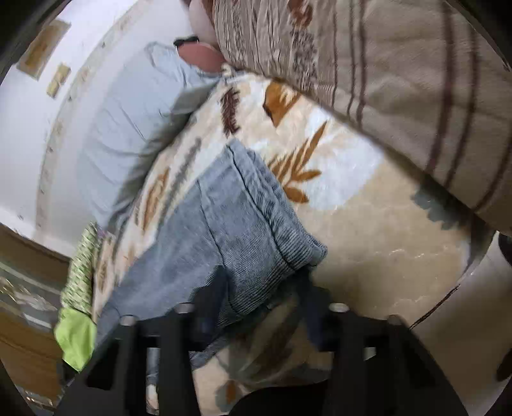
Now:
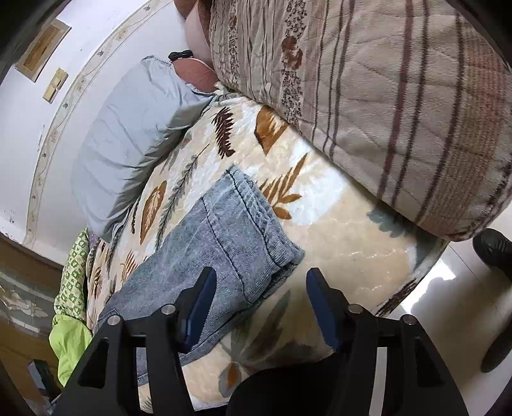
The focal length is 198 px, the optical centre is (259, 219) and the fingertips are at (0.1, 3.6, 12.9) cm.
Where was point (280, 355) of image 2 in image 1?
[290, 376]
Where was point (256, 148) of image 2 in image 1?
[264, 122]
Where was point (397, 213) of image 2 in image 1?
[450, 195]
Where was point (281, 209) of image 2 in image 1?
[295, 190]
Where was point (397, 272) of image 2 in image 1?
[446, 278]
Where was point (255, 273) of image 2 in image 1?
[251, 276]
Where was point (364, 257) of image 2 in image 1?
[408, 258]
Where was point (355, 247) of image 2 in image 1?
[396, 242]
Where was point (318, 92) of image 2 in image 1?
[336, 44]
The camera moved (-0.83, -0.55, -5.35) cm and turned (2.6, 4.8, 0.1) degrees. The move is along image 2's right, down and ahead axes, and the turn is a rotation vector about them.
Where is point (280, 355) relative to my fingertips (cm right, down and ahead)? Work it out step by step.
Match in image 1: (290, 376)
Lens distortion: too large to triangulate
Depth ≈ 16.6 cm
Right of the camera ≈ 2.1 cm
Down from the camera ≈ 13.8 cm
Offset = (right, down, depth) - fingertips = (2.1, 13.8, 16.6) - (0.1, 3.6, 12.9) = (2.0, 10.2, 3.7) cm
Would the fingertips close on that exact spot? no
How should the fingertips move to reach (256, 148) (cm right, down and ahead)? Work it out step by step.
Match in image 1: (264, 122)
Lens distortion: too large to triangulate
Depth ≈ 29.3 cm
Right of the camera ≈ -0.6 cm
Down from the camera ≈ -11.0 cm
Offset = (right, down, depth) - fingertips = (-0.6, -11.0, 29.3) - (0.1, 3.6, 12.9) = (-0.7, -14.6, 16.4) cm
Would the fingertips close on that exact spot? no
